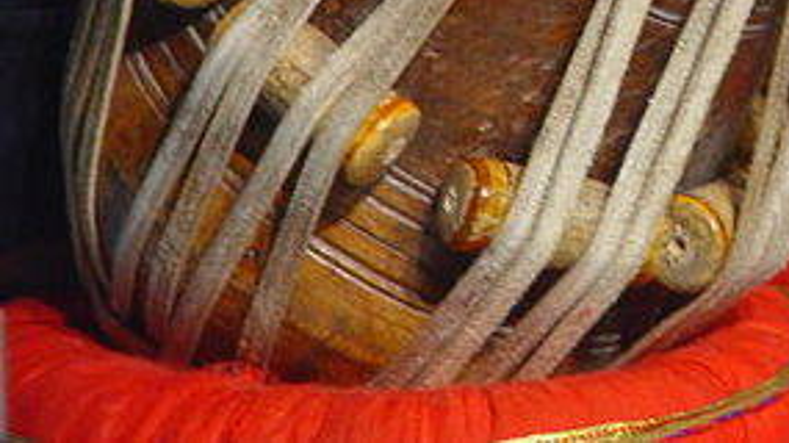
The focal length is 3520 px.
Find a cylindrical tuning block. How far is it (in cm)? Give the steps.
Position in the image: (665, 253)
Edge pixels: (438, 197), (729, 245)
Size in the image = √((729 − 438)² + (245 − 197)²) = 295 px
True size ≈ 8.7 cm
Distance from the camera = focal length × true size ÷ size in the image = 3520 × 8.7 ÷ 295 = 103.8 cm
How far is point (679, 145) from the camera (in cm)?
102.8
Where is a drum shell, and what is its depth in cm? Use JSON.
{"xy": [455, 65], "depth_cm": 100.7}
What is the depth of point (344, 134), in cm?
99.3
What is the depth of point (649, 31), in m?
1.018
